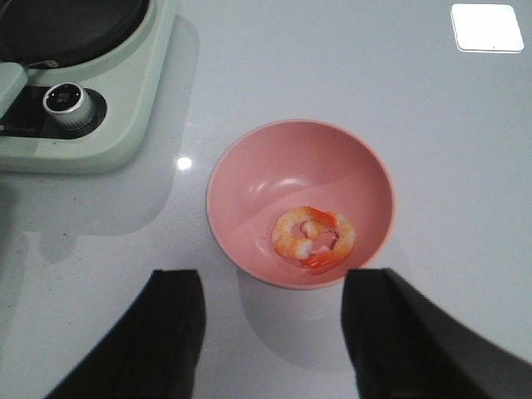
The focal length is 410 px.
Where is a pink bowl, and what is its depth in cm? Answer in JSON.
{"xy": [298, 162], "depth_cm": 34.1}
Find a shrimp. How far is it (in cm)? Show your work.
Position in the image: (293, 247)
Edges: (280, 254), (316, 210)
Apparent size = √((316 - 280)² + (254 - 210)²) = 57 px
Actual size ≈ 4.6 cm
Distance from the camera = focal length × actual size / apparent size = 410 × 4.6 / 57 = 33.1 cm
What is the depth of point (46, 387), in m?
0.294
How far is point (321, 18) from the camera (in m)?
0.462
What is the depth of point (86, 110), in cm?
32.0
